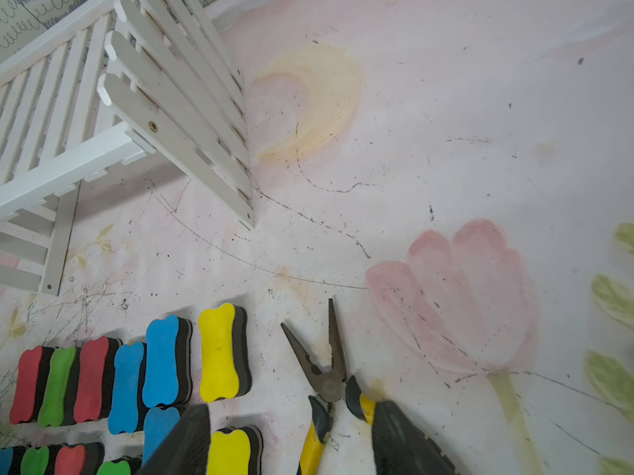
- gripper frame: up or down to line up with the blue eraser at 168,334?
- down
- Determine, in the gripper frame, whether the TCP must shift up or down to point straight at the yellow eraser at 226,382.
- down
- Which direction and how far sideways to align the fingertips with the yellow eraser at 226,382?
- left 2.0 inches
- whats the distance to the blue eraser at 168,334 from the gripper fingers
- 8.6 inches
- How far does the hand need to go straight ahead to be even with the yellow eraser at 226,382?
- 4.3 inches
